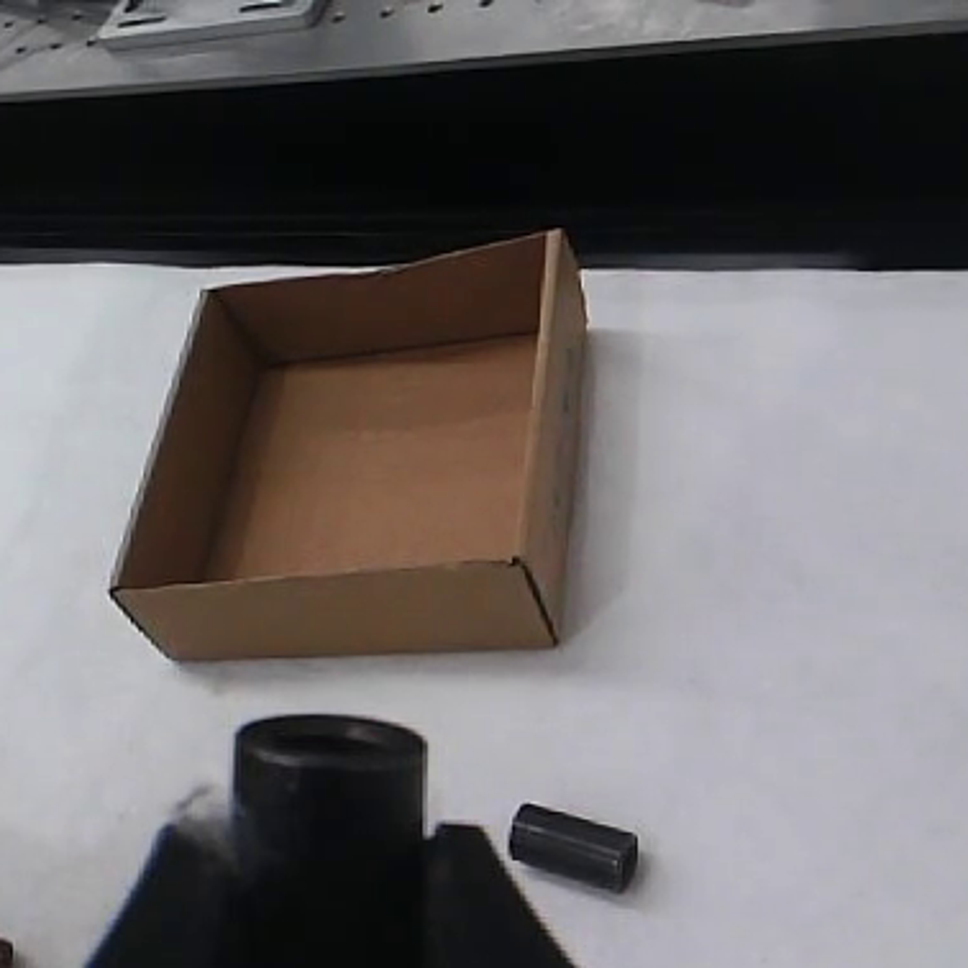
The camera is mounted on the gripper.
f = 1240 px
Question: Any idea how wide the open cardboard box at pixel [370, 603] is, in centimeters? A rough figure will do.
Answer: 16

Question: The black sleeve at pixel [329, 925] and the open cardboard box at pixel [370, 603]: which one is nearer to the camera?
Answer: black sleeve

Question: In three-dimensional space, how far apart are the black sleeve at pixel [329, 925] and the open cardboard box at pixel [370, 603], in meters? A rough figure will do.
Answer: 0.30

